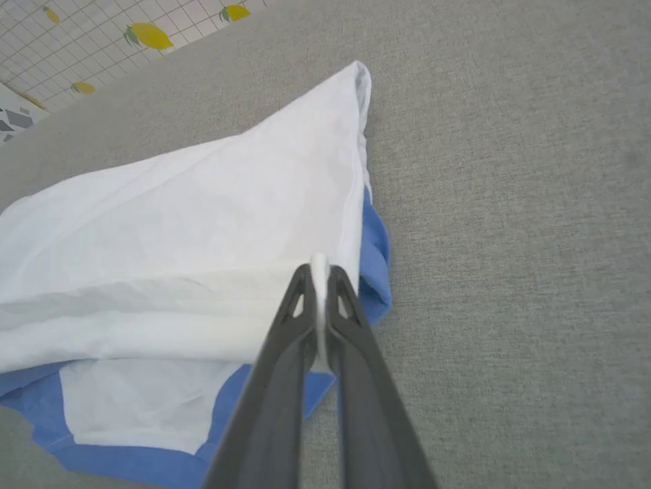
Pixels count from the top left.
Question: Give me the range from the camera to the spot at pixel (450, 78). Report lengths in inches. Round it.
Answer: Its depth is about 8 inches.

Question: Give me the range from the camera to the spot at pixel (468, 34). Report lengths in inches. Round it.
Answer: Its depth is about 9 inches.

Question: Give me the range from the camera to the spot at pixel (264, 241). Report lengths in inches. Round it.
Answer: Its depth is about 6 inches.

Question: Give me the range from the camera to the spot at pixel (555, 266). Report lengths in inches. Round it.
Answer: Its depth is about 6 inches.

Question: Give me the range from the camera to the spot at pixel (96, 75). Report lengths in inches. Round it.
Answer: Its depth is about 39 inches.

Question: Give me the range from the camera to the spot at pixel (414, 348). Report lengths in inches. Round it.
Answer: Its depth is about 6 inches.

